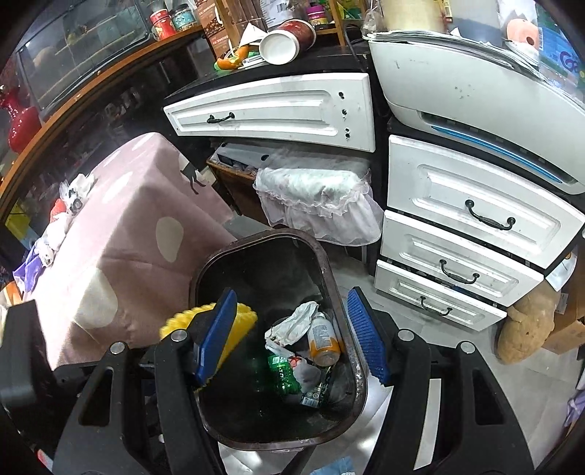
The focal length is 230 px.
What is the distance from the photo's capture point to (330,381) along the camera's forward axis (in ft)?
1.316

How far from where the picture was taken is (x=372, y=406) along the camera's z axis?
519 millimetres

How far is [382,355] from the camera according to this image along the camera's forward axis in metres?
0.067

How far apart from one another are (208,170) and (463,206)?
938 millimetres

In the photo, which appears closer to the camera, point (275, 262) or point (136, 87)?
point (275, 262)

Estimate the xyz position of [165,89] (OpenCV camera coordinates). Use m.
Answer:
(-0.853, -0.981, 1.078)

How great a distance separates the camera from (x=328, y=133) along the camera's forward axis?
0.384 metres

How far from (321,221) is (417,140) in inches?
12.52

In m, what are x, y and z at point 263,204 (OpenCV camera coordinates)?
(-0.093, -0.097, 0.678)

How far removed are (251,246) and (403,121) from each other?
0.314 metres

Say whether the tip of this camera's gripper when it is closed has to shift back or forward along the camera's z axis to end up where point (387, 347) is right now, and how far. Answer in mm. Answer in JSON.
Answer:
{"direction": "back", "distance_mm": 60}

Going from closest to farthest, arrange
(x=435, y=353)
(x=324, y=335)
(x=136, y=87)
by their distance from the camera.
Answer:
(x=435, y=353), (x=324, y=335), (x=136, y=87)

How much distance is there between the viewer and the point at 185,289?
0.303 m

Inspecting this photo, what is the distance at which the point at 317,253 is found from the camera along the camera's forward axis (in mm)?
298

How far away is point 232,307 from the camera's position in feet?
0.338

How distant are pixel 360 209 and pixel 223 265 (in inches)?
11.86

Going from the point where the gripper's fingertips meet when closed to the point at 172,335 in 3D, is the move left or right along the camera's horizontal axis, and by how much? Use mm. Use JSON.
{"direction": "left", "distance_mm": 47}

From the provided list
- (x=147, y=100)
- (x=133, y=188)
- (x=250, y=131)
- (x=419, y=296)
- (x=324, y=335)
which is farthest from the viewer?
(x=147, y=100)

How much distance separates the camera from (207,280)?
0.340 meters

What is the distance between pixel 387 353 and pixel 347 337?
0.171m

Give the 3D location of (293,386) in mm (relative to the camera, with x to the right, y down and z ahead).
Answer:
(0, 323, 407)

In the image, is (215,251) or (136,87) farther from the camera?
(136,87)

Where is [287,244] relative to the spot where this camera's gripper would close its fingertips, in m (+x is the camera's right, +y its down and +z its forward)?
(-0.011, -0.024, 0.219)

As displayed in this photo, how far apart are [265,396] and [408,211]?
482 mm

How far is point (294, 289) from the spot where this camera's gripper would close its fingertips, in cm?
34.7

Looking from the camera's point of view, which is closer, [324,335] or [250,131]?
[324,335]

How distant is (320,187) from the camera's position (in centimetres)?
48.1
